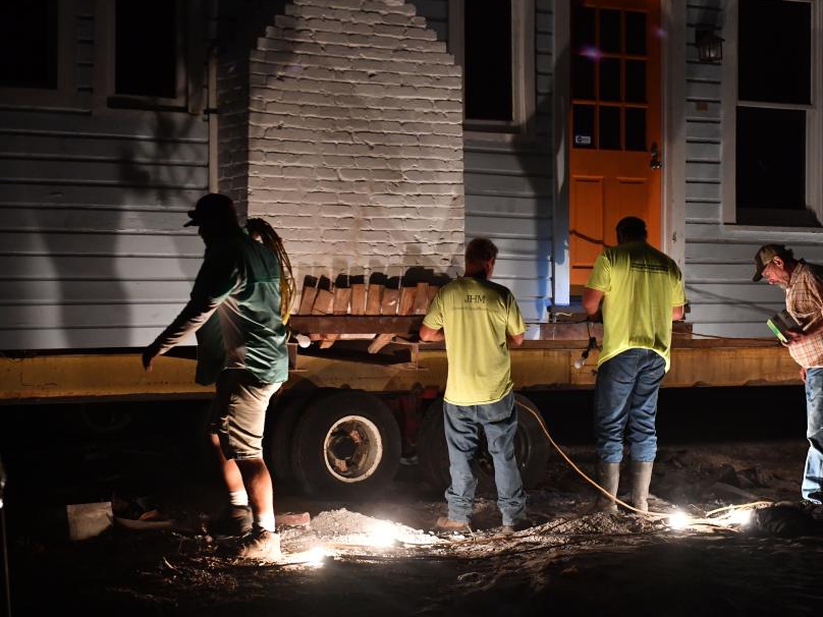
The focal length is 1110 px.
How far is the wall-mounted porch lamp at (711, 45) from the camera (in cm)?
1034.4
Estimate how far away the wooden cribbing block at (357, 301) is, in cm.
782.8
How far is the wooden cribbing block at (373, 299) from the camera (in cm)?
786.3
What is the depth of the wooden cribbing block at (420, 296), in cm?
800.8
